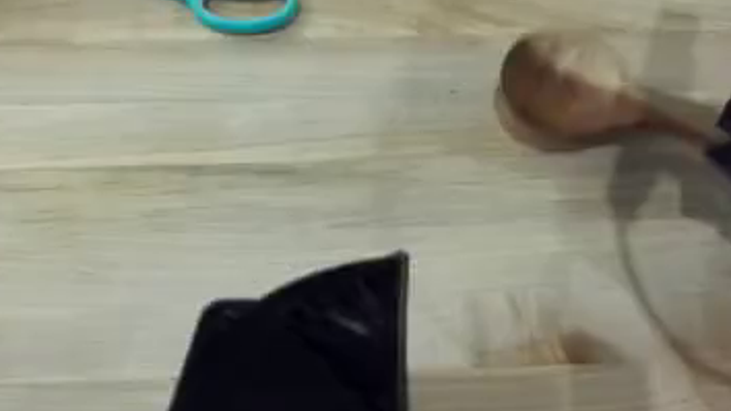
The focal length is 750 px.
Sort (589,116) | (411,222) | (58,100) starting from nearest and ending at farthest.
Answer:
1. (589,116)
2. (411,222)
3. (58,100)

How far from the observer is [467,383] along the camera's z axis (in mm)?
452

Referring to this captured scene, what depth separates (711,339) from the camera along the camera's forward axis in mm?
454

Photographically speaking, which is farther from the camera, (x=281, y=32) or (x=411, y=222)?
(x=281, y=32)

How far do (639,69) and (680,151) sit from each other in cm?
6.5

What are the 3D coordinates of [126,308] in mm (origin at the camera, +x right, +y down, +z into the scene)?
(-147, 64, 475)

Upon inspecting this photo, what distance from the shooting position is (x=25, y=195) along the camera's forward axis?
501 mm

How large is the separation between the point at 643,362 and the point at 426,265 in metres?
0.146

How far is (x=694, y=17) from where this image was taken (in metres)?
0.522

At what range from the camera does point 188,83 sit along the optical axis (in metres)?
0.520

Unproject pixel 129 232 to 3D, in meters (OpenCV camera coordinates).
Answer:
(-0.150, 0.017, 0.490)

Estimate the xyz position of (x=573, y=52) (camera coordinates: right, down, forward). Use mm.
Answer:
(133, -97, 474)

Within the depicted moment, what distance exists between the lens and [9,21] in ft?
1.771

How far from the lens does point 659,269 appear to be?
46.8cm

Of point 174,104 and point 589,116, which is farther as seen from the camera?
point 174,104

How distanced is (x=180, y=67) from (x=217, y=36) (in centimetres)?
3.4

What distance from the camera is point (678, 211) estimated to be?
47.9cm

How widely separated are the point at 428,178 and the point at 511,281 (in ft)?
0.282

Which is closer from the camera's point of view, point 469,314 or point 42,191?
point 469,314

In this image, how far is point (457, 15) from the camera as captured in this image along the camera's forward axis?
0.529 metres

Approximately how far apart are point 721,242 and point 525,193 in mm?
130

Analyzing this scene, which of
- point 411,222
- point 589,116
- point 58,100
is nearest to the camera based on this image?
point 589,116

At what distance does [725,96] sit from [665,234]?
11.1 centimetres
